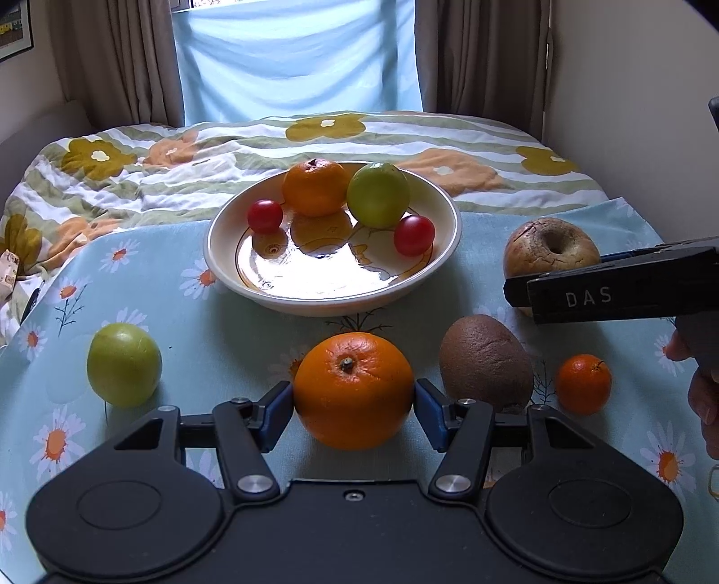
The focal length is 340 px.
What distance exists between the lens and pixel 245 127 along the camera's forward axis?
1.01 m

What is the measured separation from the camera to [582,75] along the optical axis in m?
0.74

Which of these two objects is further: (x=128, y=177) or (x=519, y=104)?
(x=519, y=104)

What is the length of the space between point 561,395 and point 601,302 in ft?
0.28

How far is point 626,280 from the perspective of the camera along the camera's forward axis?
88mm

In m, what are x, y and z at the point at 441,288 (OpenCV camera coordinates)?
(0.063, -0.017, 0.238)

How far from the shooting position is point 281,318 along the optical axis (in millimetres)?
226

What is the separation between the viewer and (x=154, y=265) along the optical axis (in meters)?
0.28

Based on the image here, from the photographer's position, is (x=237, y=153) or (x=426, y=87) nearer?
(x=237, y=153)

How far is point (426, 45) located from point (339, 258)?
1.32m

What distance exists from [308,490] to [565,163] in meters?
1.07

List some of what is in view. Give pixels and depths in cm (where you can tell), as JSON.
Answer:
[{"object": "tangerine", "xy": [315, 187], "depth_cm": 26.6}, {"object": "bowl", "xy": [224, 264]}, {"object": "big orange", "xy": [354, 391], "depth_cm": 12.9}, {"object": "green apple", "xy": [378, 195], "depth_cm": 25.3}]

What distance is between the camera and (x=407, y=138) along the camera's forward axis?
0.89m

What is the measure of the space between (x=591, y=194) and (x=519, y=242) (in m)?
0.67

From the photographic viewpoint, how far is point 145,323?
23.0cm

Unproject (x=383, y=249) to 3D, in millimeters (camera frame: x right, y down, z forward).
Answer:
(23, -49, 261)

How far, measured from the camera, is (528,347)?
19.9cm

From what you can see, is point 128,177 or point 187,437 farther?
point 128,177
